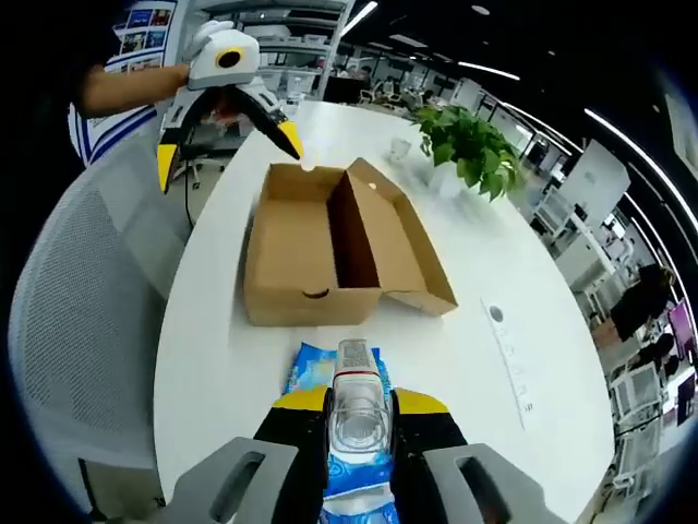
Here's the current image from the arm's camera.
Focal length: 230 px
**What's the depth to pixel 287,222 (mm)?**
411

**depth from camera for pixel 177,377
(Unit: mm)**
205

**Give the 3D distance separating pixel 178,260 and pixel 177,377. (Unit: mm)**
210

